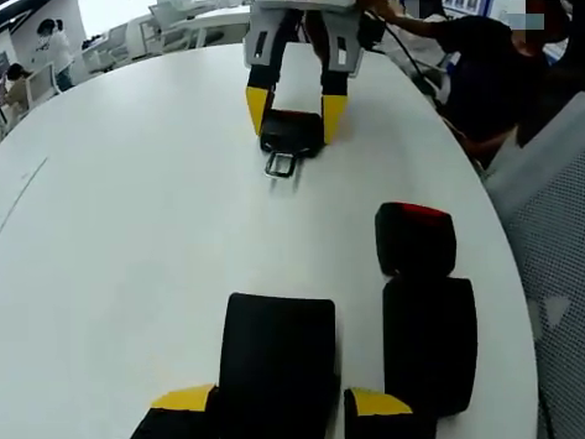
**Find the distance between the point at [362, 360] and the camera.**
Roughly 5.1 in.

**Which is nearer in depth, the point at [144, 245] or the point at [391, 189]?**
The point at [144, 245] is the nearer one.

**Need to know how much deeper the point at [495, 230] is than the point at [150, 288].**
Approximately 2.0 in.

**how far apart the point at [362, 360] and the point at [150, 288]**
Close to 5.5 in.

